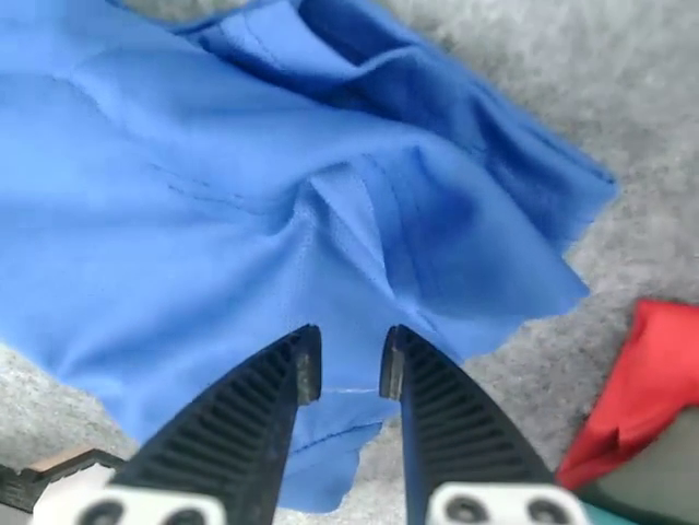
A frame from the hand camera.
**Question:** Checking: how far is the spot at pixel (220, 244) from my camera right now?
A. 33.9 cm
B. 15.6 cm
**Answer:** B. 15.6 cm

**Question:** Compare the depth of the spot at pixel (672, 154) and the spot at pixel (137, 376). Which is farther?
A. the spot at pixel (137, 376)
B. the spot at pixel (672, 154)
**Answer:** A. the spot at pixel (137, 376)

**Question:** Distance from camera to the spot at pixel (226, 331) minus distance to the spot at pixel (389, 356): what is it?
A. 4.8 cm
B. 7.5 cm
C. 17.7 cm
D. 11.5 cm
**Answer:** A. 4.8 cm

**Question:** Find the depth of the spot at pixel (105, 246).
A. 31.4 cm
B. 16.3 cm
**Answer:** B. 16.3 cm

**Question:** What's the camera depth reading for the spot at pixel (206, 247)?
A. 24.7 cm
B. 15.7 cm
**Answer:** B. 15.7 cm

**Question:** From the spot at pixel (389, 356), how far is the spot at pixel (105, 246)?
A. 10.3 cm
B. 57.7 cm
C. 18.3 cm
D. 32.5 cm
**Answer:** A. 10.3 cm

